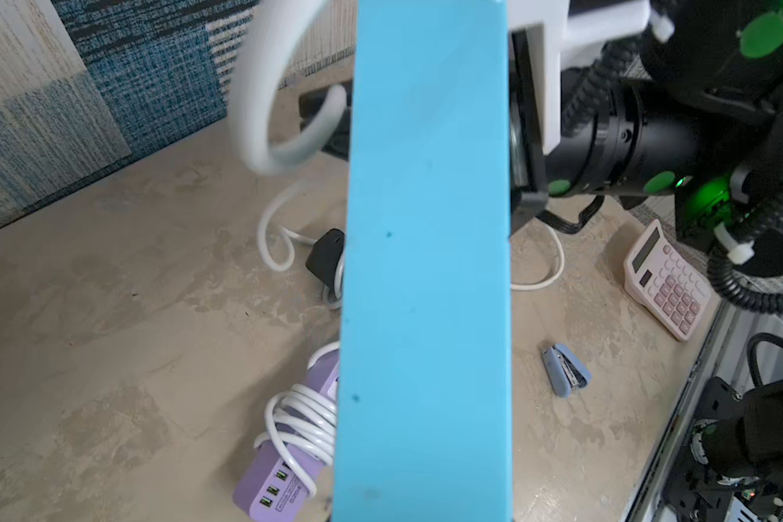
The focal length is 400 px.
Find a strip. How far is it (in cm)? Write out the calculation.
Location: (424, 296)
Edge pixels: (341, 321), (510, 321)
Size in pixels = 510 - 341 = 169 px
Physical size ≈ 3.0 cm
Depth = focal length · physical size / size in pixels = 400 · 3.0 / 169 = 7.1 cm
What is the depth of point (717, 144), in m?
0.206
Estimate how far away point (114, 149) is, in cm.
48.5
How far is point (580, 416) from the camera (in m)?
0.486
